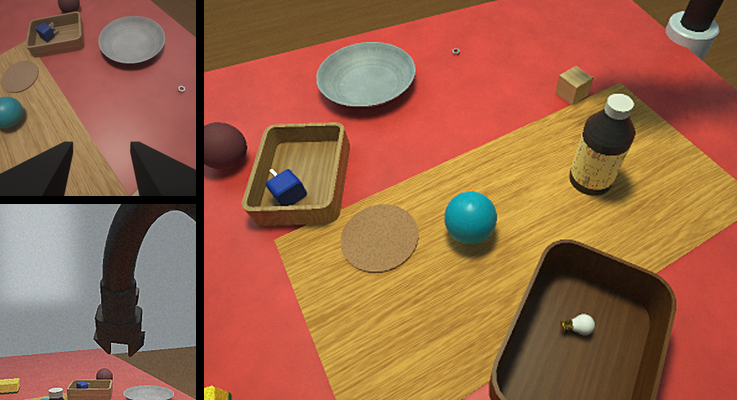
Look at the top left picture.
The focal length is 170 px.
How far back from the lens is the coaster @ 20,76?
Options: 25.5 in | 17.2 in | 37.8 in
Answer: 17.2 in
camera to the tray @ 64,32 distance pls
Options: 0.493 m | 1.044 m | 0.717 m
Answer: 0.493 m
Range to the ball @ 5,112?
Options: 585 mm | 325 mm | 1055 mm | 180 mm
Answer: 325 mm
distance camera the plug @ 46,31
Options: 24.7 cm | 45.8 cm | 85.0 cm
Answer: 45.8 cm
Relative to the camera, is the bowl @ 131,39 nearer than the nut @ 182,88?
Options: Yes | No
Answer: No
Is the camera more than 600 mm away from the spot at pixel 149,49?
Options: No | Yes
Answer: No
